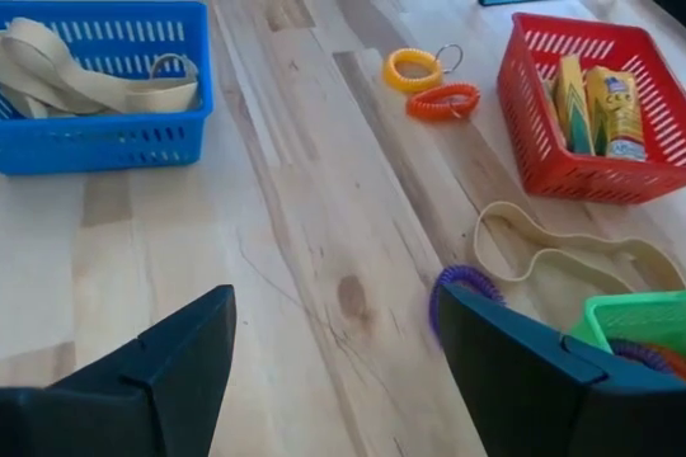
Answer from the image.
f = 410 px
How far would the fingers have to move in a straight line to touch the red plastic basket at (602, 108)? Tell me briefly. -> Roughly 30.0 cm.
How far would the fingers have to move in a straight line to touch the green plastic basket at (640, 328)? Tell me briefly. -> Roughly 21.7 cm.
How far would the fingers have to move in a straight line to touch the blue plastic basket at (94, 146)? Tell me briefly. -> Roughly 20.7 cm.
